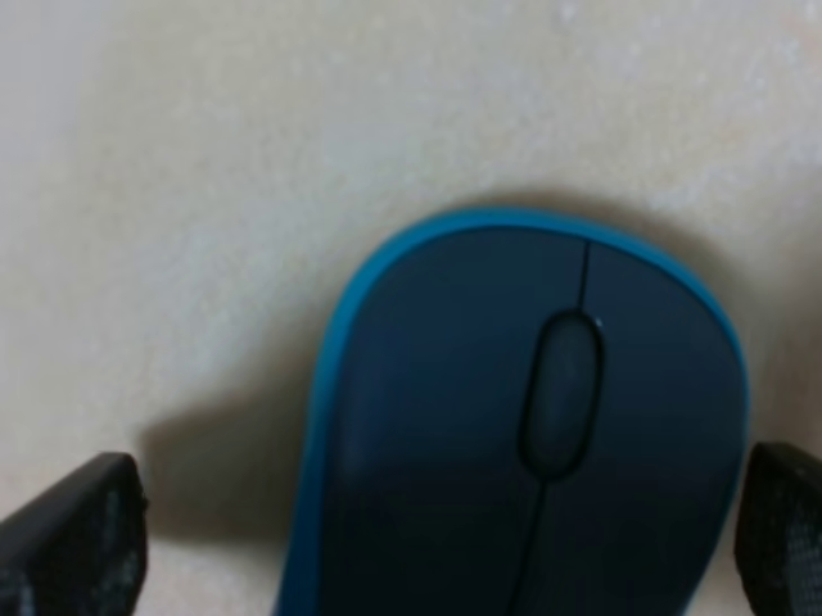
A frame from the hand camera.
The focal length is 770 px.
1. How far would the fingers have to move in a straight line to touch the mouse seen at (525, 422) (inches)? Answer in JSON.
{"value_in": 1.2}
